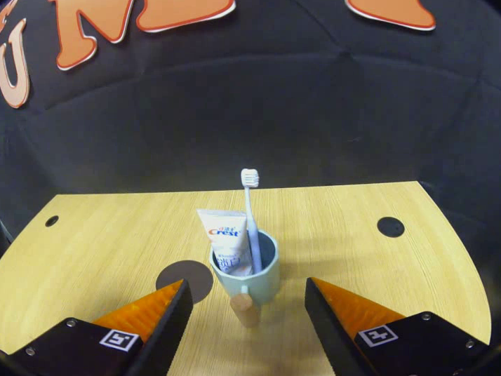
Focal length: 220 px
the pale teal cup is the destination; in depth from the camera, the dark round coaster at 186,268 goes closer
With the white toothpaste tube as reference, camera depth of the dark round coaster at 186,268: farther.
